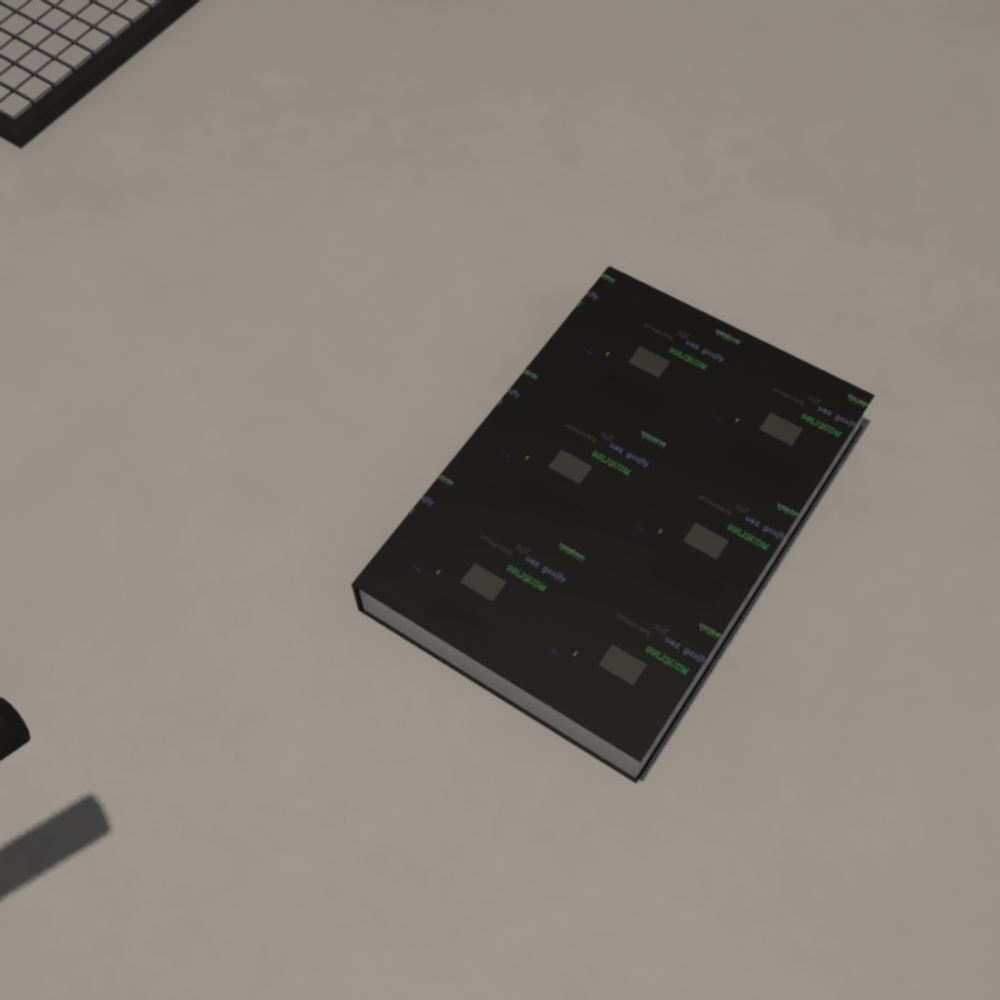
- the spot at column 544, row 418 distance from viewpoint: 70.7 centimeters
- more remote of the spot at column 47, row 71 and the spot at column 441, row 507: the spot at column 47, row 71
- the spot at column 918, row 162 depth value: 84.0 centimeters
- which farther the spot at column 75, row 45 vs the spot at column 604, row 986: the spot at column 75, row 45
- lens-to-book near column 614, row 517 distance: 67.5 centimeters
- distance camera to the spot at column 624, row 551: 66.4 centimeters
